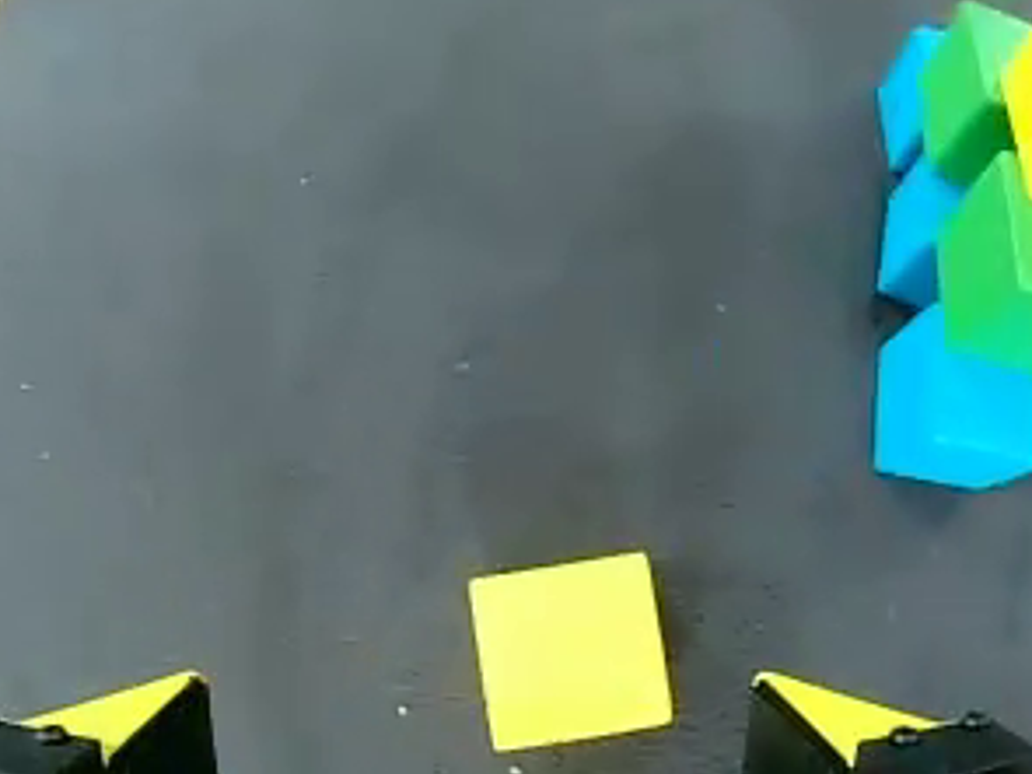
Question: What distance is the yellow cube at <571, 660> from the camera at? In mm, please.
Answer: It's 115 mm away.

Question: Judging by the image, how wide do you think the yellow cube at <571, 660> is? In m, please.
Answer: 0.029 m, roughly.

